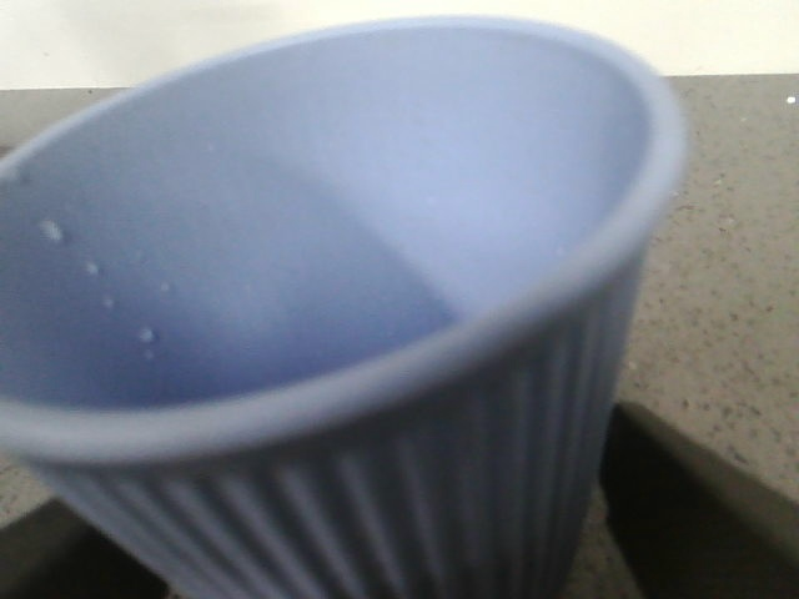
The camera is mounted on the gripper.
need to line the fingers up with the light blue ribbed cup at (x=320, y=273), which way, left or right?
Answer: Left
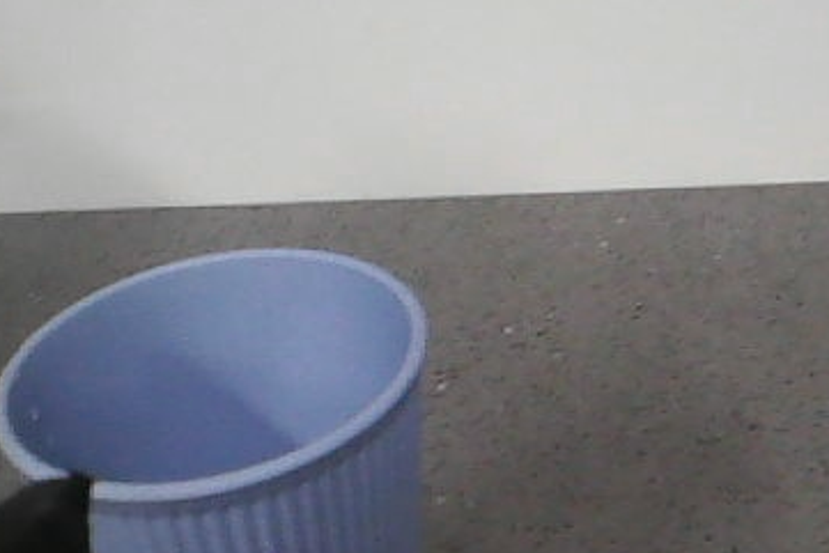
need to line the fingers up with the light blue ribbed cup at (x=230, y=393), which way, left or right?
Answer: Left
